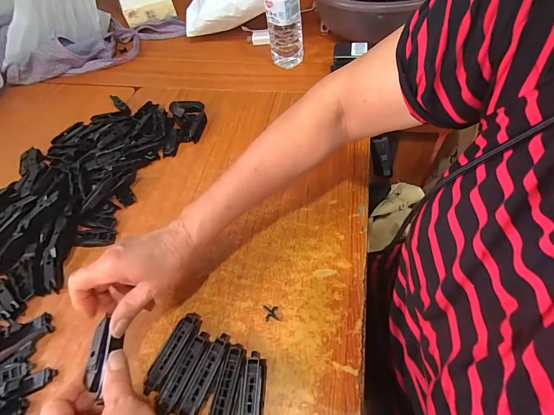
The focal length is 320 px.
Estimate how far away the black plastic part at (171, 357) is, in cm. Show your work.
Opposite edges: (197, 314), (144, 393)
Physical size ≈ 10.5 cm
Size in the image = √((197 - 144)² + (393 - 314)²) = 95 px
Depth = focal length × physical size / size in the image = 320 × 10.5 / 95 = 35.4 cm
